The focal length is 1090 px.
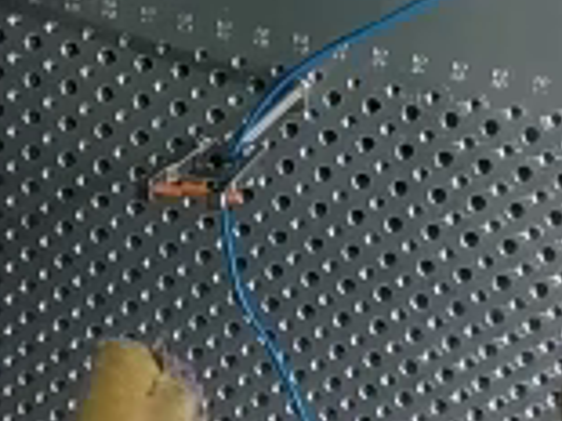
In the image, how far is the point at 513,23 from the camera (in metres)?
0.510

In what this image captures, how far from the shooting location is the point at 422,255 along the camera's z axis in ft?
1.841

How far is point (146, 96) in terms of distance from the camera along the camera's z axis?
1.879 feet

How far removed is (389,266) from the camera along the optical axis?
0.568 meters

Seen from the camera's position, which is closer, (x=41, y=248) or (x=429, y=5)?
(x=429, y=5)

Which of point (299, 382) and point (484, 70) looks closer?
point (484, 70)

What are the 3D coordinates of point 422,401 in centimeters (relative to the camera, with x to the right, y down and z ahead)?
(7.7, 10.4, 59.0)

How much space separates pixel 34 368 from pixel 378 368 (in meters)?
0.205

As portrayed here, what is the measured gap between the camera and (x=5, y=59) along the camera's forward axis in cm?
58.6

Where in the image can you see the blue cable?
(273,342)

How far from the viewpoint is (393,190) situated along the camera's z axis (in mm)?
554

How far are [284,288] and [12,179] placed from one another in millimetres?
160

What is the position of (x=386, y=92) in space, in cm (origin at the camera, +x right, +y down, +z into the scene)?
(5.2, -5.8, 53.8)

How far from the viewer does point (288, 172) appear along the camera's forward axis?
56.6 centimetres

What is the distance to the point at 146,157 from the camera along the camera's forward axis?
1.915ft

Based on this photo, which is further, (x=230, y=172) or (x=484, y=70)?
(x=484, y=70)

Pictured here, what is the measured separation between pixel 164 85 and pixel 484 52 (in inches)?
6.51

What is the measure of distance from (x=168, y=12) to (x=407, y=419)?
0.252 meters
